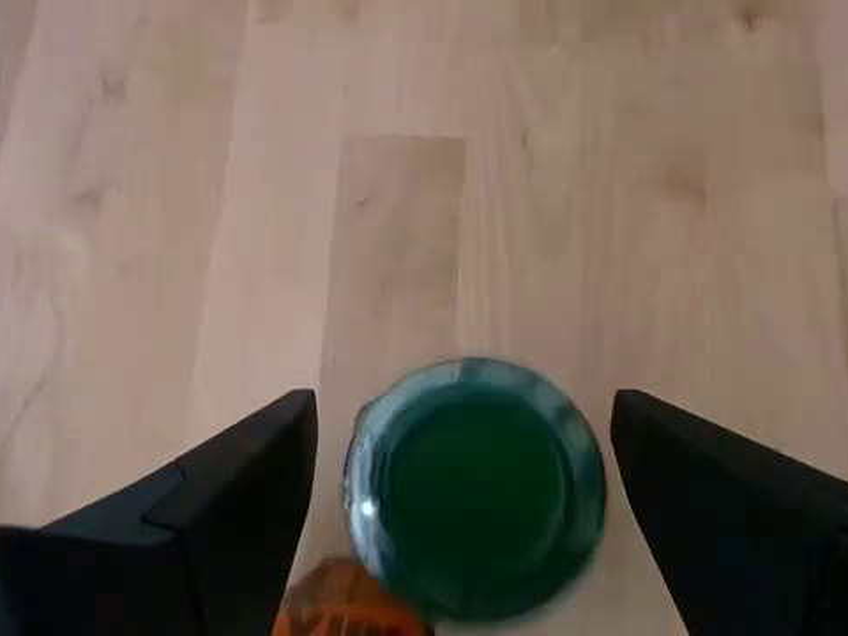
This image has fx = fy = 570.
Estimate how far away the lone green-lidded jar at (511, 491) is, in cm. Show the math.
Real size ≈ 4.3 cm
Edges: (343, 491), (605, 491)
Size in pixels = 605 - 343 = 262 px
Depth = focal length · real size / size in pixels = 570 · 4.3 / 262 = 9.4 cm
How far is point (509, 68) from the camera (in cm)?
23.0
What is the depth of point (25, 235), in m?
0.222
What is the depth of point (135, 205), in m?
0.223
